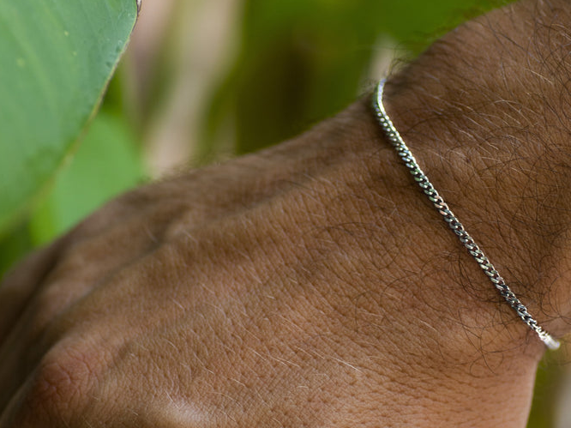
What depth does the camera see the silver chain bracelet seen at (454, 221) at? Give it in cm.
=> 29.6 centimeters
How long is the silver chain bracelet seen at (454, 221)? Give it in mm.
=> 65 millimeters
